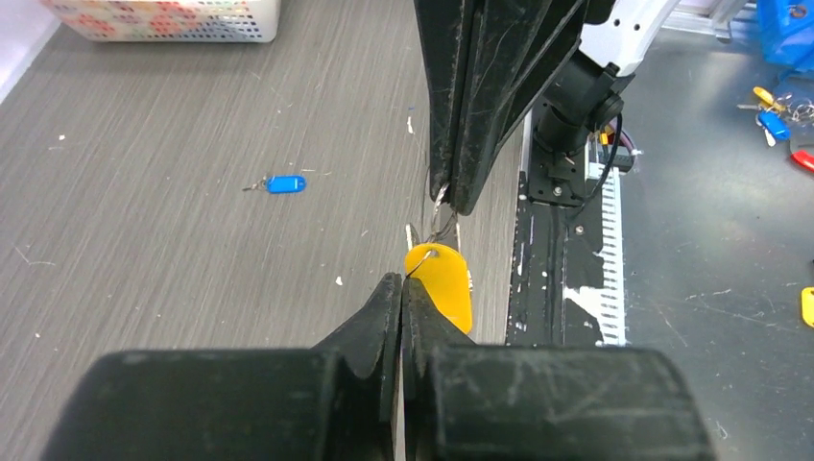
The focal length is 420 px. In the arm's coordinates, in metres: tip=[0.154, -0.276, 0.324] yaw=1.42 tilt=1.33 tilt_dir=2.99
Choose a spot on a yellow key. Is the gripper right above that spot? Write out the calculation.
Yellow key: pixel (442, 273)
Going straight down, the gripper lands at: (404, 384)
Gap right in the picture ≈ 0.014 m
Gap up in the picture ≈ 0.001 m
Picture right, in the arm's axes = (cos(yaw), sin(yaw)) = (cos(1.42), sin(1.42)) = (0.150, 0.989)
Picture up, in the arm's axes = (-sin(yaw), cos(yaw)) = (-0.989, 0.150)
Move = gap right * picture right + gap up * picture up = 0.014 * (0.150, 0.989) + 0.001 * (-0.989, 0.150) = (0.001, 0.014) m
New position = tip + move = (0.154, -0.276) + (0.001, 0.014) = (0.155, -0.262) m
Length of the move = sqrt(0.001^2 + 0.014^2) = 0.014 m
Lined up (within 0.02 m)? 0.014 < 0.02, so yes
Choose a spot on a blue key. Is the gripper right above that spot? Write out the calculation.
Blue key: pixel (283, 184)
Going straight down, the gripper lands at: (404, 384)
Gap right in the picture ≈ -0.150 m
Gap up in the picture ≈ 0.232 m
Picture right, in the arm's axes = (cos(yaw), sin(yaw)) = (cos(1.42), sin(1.42)) = (0.150, 0.989)
Picture up, in the arm's axes = (-sin(yaw), cos(yaw)) = (-0.989, 0.150)
Move = gap right * picture right + gap up * picture up = -0.150 * (0.150, 0.989) + 0.232 * (-0.989, 0.150) = (-0.252, -0.114) m
New position = tip + move = (0.154, -0.276) + (-0.252, -0.114) = (-0.098, -0.390) m
Length of the move = sqrt((-0.252)^2 + (-0.114)^2) = 0.277 m
Lined up (within 0.02 m)? 0.277 >= 0.02, so no
